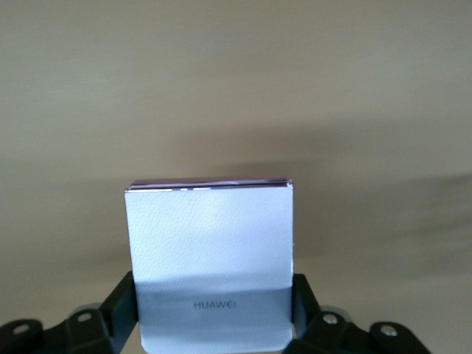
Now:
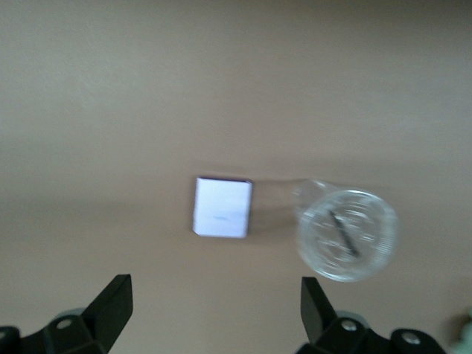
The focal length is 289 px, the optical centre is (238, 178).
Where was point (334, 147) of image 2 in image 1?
out of view
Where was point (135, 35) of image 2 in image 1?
out of view
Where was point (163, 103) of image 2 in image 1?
[318, 69]
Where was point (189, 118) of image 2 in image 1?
[362, 88]
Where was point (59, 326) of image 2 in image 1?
on the gripper
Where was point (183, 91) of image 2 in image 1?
[351, 43]
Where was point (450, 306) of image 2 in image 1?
out of view
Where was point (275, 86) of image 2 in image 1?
out of view
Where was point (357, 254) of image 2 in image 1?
out of view
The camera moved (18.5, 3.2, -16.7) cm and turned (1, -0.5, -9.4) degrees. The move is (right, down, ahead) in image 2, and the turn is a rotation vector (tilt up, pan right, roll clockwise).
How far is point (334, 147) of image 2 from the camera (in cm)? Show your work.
Match in image 1: out of view, so can't triangulate
Depth by eye ≈ 41.8 cm
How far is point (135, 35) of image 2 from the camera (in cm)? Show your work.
Match in image 1: out of view, so can't triangulate
Depth by eye ≈ 38.1 cm
